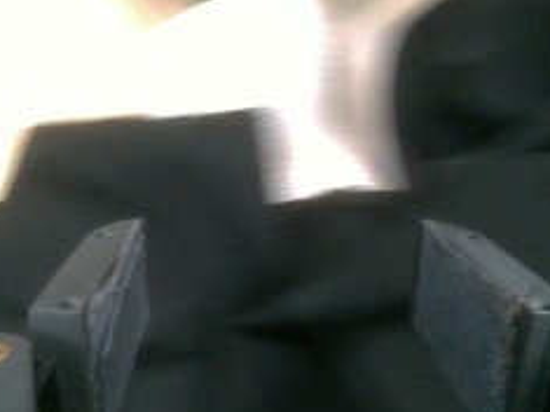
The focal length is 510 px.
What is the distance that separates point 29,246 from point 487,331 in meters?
0.176

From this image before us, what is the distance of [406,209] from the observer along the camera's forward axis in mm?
200

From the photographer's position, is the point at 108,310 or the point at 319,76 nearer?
the point at 108,310

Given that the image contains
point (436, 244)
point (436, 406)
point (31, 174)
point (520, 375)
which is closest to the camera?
point (520, 375)

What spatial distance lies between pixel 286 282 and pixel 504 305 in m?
0.113

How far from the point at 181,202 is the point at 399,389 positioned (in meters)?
0.105

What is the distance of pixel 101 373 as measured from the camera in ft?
0.239

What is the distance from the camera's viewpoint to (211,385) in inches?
6.74

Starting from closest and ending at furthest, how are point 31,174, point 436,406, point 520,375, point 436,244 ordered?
point 520,375, point 436,244, point 436,406, point 31,174

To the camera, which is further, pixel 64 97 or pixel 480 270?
pixel 64 97

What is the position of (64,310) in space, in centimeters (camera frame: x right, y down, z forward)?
(-2.9, 1.4, 6.7)

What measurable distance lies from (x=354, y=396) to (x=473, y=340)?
9.0 cm

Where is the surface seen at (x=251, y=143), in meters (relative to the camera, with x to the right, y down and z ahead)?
(-0.010, -0.026, 0.213)

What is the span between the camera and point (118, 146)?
0.212 metres

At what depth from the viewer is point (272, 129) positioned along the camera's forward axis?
0.218 m

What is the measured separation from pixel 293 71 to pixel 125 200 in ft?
0.321

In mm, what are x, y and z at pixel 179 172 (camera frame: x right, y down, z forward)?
(-39, -14, 206)

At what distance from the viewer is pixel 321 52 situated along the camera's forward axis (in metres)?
0.245

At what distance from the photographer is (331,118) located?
0.224 meters

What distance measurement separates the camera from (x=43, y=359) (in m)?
0.067

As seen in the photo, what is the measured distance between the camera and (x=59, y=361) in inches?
2.65

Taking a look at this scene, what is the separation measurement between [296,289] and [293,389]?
3.4cm

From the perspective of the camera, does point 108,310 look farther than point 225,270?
No
